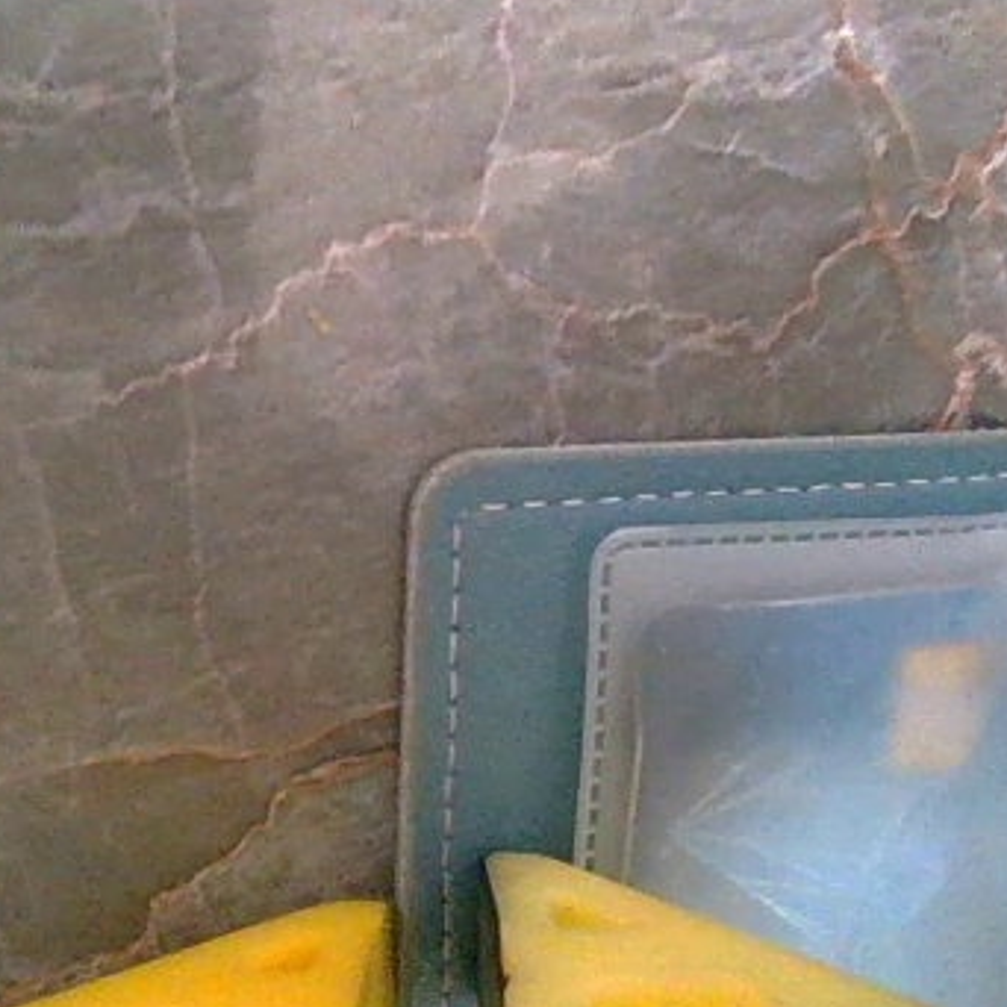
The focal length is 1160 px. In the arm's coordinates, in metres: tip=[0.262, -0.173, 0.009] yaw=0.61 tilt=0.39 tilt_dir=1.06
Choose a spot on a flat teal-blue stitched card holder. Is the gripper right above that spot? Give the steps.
Flat teal-blue stitched card holder: at (504, 631)
Going straight down, the gripper lands at: (430, 914)
Offset right in the picture ~ 0.006 m
Offset up in the picture ~ 0.024 m
Picture right, in the arm's axes = (cos(yaw), sin(yaw)) = (cos(0.61), sin(0.61)) = (0.820, 0.573)
Picture up, in the arm's axes = (-sin(yaw), cos(yaw)) = (-0.573, 0.820)
Move = offset right * picture right + offset up * picture up = 0.006 * (0.820, 0.573) + 0.024 * (-0.573, 0.820) = (-0.009, 0.023) m
Target = tip + move = (0.262, -0.173) + (-0.009, 0.023) = (0.253, -0.150) m
Distance to move = sqrt((-0.009)**2 + 0.023**2) = 0.025 m
Lined up (within 0.02 m)? 0.025 >= 0.02, so no
